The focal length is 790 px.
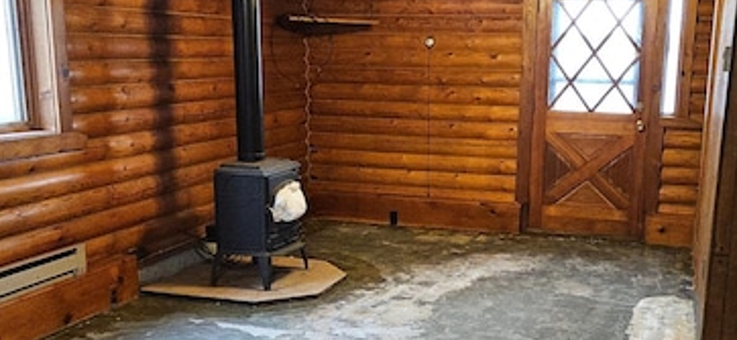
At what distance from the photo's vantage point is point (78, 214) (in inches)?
156

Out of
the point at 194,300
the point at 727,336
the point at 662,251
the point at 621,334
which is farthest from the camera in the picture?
the point at 662,251

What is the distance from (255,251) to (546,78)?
2531 millimetres

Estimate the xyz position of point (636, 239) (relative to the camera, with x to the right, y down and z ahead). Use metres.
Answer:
(1.90, 0.49, 5.45)

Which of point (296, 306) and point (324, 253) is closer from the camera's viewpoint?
point (296, 306)

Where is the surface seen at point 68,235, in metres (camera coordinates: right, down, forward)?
(-1.39, 0.31, 3.89)

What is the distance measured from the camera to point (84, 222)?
3990mm

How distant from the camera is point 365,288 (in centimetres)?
438

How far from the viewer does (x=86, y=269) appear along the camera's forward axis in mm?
3969

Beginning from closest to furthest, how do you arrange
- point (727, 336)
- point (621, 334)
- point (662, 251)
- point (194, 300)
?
1. point (727, 336)
2. point (621, 334)
3. point (194, 300)
4. point (662, 251)

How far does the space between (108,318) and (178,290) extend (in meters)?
0.40

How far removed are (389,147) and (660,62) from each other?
207 centimetres

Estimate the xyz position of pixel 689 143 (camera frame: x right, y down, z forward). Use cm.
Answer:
(219, -19, 523)

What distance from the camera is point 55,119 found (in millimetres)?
3845

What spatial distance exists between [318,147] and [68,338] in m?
2.92

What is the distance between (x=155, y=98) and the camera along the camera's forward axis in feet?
14.6

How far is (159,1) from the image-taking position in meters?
4.46

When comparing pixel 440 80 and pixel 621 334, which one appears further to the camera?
pixel 440 80

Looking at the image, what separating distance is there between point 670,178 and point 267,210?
9.40 ft

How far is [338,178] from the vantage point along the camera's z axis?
626 cm

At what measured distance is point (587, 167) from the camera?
556 centimetres

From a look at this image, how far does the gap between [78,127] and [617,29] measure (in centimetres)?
344

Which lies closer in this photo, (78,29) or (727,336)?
(727,336)
